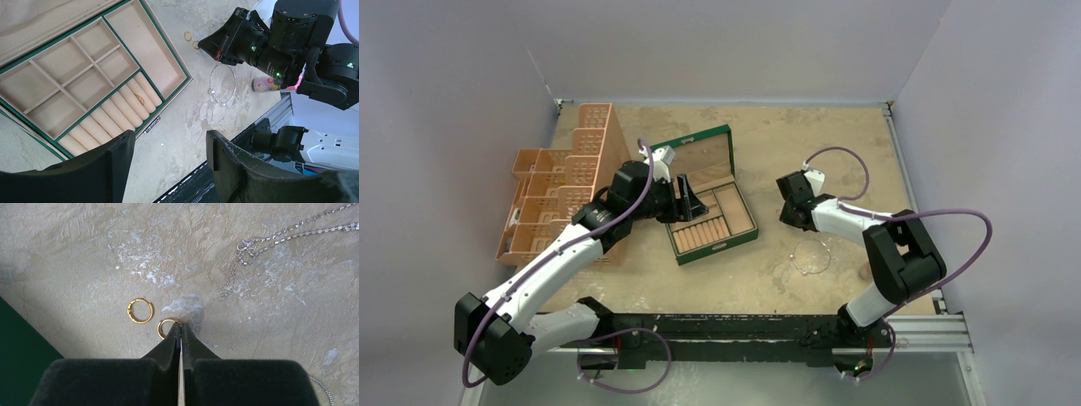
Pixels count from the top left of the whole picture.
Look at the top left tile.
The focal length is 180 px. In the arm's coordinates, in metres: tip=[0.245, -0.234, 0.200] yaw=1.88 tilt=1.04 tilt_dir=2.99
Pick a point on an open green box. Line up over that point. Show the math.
Open green box: pixel (139, 42)
Going straight down, the gripper lands at: (117, 124)
Gap right in the image ≈ 0.034 m
Gap up in the image ≈ 0.129 m
Image right, in the arm's axes = (cos(yaw), sin(yaw)) = (cos(1.88), sin(1.88)) = (-0.304, 0.953)
Image up, in the arm's axes = (-sin(yaw), cos(yaw)) = (-0.953, -0.304)
Move = gap right · image right + gap up · image up = 0.034 · (-0.304, 0.953) + 0.129 · (-0.953, -0.304) = (-0.133, -0.007) m
Target = tip + move = (0.245, -0.234) + (-0.133, -0.007) = (0.112, -0.241) m
Distance to move = √((-0.133)² + (-0.007)²) = 0.133 m
Lined up before moving (within 0.02 m)? 0.133 ≥ 0.02, so no
